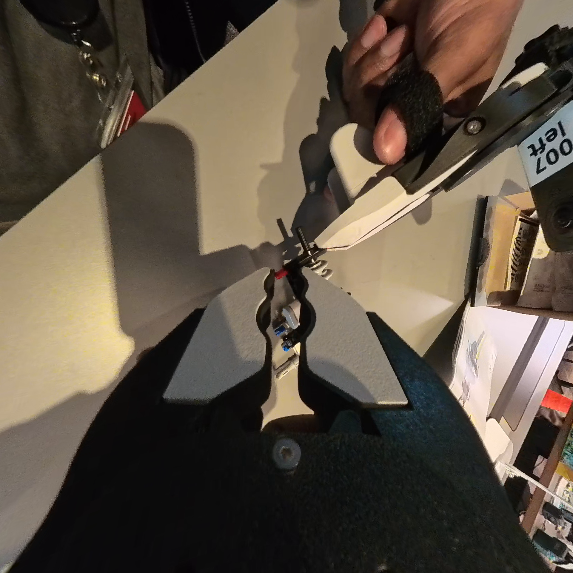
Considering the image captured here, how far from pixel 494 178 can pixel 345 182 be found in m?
0.30

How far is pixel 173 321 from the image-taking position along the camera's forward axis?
0.511 ft

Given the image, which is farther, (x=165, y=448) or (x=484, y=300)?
(x=484, y=300)

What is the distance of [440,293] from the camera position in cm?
28.6

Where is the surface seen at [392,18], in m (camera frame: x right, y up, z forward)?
(0.063, 0.161, 0.144)

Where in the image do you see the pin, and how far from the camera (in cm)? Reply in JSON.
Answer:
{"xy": [280, 274], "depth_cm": 14.6}

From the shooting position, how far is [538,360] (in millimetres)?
458

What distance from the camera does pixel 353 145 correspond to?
0.14 m

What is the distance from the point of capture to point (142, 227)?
0.464ft

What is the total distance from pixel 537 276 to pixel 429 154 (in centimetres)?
35.7

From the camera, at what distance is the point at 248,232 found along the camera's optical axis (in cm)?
17.1

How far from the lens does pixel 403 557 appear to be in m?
0.04

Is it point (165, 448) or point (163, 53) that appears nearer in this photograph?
point (165, 448)

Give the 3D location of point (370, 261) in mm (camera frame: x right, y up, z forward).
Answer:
(80, 23, 229)

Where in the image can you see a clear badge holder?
[114,102]

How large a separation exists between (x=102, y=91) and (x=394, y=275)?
0.27 m

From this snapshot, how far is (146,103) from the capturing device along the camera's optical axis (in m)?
0.20

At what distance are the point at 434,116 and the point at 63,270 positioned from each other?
0.20 meters

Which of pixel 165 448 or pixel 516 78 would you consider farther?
pixel 516 78
